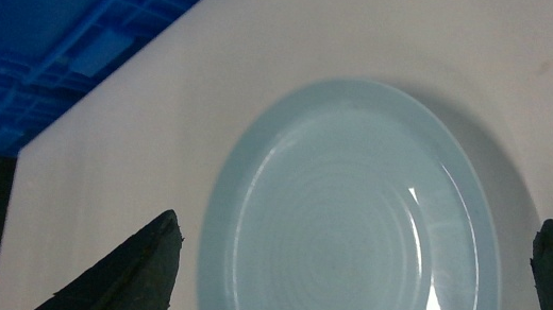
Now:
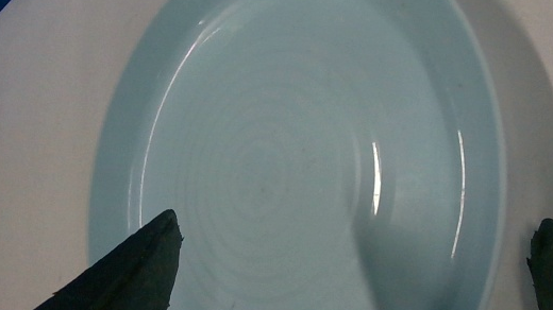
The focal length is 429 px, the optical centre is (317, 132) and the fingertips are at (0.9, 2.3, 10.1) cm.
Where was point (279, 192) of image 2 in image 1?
[346, 271]
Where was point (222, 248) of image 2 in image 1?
out of view
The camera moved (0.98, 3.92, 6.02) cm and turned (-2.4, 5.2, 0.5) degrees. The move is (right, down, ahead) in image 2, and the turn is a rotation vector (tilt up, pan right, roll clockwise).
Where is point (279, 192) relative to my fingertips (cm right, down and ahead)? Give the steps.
Same point in image 1: (346, 271)
Lens distortion: small
Corrected for the turn = (346, 271) rotated by (2.4, -5.2, -0.5) degrees = (308, 251)
Shift in y = 251 − 192 = 59 px
Pixels from centre = 251 − 132 = 119 px
Depth = (focal length × move down − pixels from centre × move ahead) / shift = (429 × 3.92 − 119 × 6.02) / 59 = (1681.68 − 716.38) / 59 = 965.3 / 59 = 16.4 cm
Right of the camera = (x − centre x) × depth / focal length = (279 − 317) × 16.4 / 429 = -1.5 cm
Down from the camera = (y − centre y) × depth / focal length = (192 − 132) × 16.4 / 429 = 2.3 cm
Offset = (right, down, depth) − fingertips = (-1.5, 2.3, 16.4) − (0.9, 2.3, 10.1) = (-2.4, 0.0, 6.3) cm
Between the fingers? no
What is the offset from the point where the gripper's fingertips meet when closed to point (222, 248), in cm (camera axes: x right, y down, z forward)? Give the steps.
Same point in image 1: out of view, so can't triangulate
Estimated depth ≈ 16.6 cm
Right of the camera = (x − centre x) × depth / focal length = (222 − 317) × 16.6 / 429 = -3.7 cm
Down from the camera = (y − centre y) × depth / focal length = (248 − 132) × 16.6 / 429 = 4.5 cm
Offset = (right, down, depth) − fingertips = (-3.7, 4.5, 16.6) − (0.9, 2.3, 10.1) = (-4.6, 2.2, 6.5) cm
Between the fingers? no
